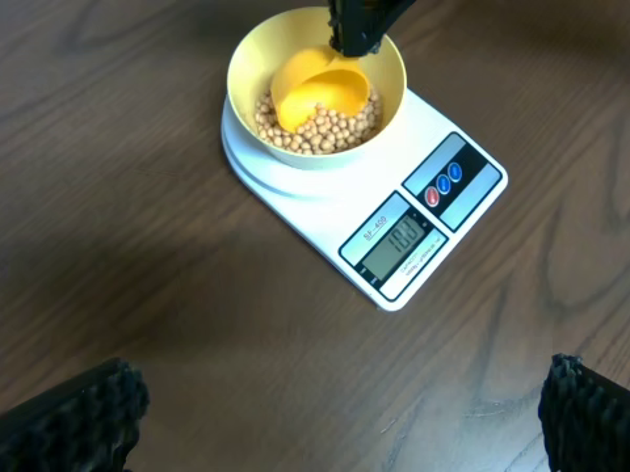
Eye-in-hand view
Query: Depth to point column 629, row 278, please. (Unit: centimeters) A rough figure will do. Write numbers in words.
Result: Thirty-one centimetres.
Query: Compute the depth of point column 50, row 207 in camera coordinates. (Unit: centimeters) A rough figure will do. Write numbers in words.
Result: Thirty-five centimetres.
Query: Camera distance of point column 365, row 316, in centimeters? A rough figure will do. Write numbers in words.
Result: Thirty-one centimetres.
